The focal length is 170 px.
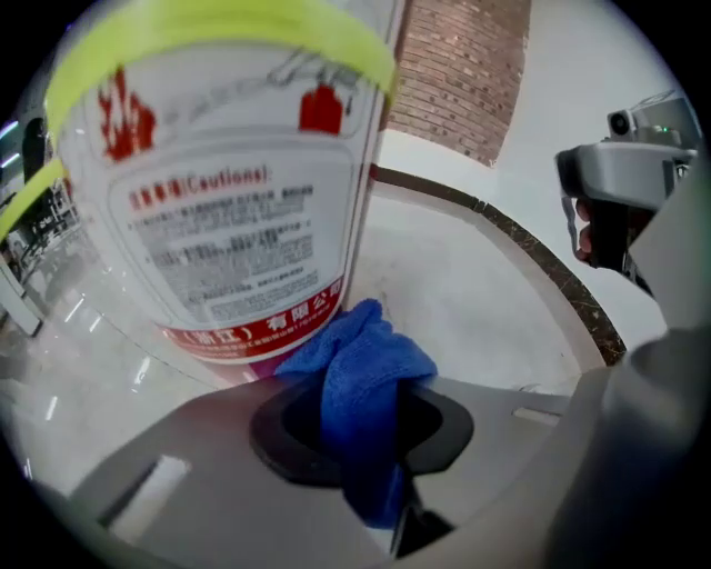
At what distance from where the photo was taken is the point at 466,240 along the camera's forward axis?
528mm

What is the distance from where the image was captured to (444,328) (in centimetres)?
24.3

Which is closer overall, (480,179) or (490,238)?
(490,238)

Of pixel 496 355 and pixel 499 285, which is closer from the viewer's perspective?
pixel 496 355

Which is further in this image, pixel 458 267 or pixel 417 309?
pixel 458 267

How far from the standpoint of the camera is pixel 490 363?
0.663 ft

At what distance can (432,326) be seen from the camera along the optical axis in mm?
243

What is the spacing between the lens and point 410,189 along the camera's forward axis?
1.018 m

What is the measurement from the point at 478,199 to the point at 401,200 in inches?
29.68

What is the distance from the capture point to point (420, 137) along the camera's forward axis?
822 mm

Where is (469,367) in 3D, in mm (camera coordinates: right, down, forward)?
(166, 124, 198)

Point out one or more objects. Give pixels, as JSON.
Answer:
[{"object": "cloth", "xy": [360, 362]}]

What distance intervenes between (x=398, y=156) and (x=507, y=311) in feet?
3.486

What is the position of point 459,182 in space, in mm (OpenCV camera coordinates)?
(734, -689, 951)

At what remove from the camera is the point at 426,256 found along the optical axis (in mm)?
388

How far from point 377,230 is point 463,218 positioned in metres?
0.638

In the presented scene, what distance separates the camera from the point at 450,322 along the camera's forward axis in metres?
0.252

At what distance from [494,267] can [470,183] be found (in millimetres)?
913
